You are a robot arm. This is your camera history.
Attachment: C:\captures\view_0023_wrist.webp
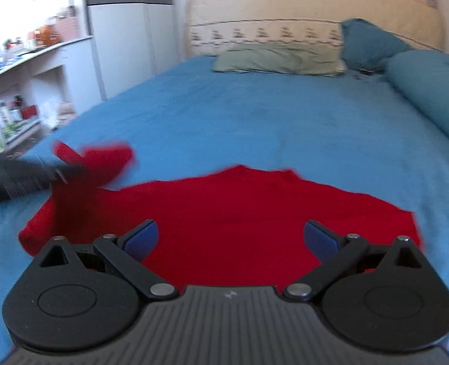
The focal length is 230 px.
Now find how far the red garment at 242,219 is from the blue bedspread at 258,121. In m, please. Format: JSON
{"result_m": 0.311}
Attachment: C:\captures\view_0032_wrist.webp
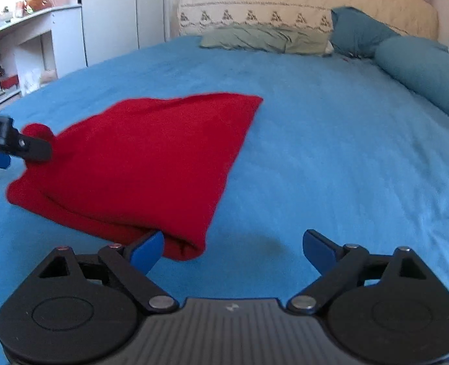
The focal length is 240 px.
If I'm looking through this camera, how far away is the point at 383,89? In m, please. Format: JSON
{"result_m": 0.559}
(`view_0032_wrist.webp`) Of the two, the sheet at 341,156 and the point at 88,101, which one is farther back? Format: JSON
{"result": "point at 88,101"}
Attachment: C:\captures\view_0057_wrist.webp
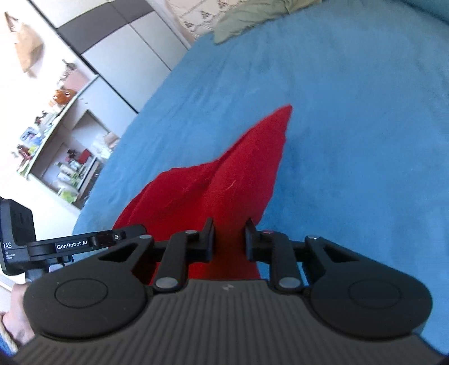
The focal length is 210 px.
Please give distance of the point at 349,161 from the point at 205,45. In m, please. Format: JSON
{"result_m": 1.074}
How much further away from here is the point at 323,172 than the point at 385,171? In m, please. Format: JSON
{"result_m": 0.044}
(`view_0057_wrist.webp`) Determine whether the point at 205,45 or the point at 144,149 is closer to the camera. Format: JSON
{"result": "point at 144,149"}
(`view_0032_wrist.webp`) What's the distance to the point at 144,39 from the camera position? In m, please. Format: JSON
{"result_m": 1.316}
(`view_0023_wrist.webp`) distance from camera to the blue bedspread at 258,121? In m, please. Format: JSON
{"result_m": 0.524}
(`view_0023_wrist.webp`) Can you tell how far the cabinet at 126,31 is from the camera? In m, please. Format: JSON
{"result_m": 0.957}
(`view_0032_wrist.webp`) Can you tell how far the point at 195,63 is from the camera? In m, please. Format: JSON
{"result_m": 0.672}
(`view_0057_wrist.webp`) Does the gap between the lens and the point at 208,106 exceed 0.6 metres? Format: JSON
{"result": false}
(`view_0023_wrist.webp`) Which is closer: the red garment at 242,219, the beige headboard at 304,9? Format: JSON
{"result": "red garment"}
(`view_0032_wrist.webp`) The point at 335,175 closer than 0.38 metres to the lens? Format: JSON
{"result": true}
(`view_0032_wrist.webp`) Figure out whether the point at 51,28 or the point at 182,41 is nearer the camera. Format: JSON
{"result": "point at 51,28"}
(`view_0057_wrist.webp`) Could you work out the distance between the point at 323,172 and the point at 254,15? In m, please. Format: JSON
{"result_m": 0.956}
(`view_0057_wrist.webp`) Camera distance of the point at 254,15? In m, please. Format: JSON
{"result_m": 0.774}
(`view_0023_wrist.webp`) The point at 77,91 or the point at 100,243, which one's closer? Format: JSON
{"result": "point at 100,243"}
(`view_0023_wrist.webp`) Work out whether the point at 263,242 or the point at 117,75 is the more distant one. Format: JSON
{"result": "point at 117,75"}
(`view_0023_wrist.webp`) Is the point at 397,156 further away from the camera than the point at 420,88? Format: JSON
{"result": false}
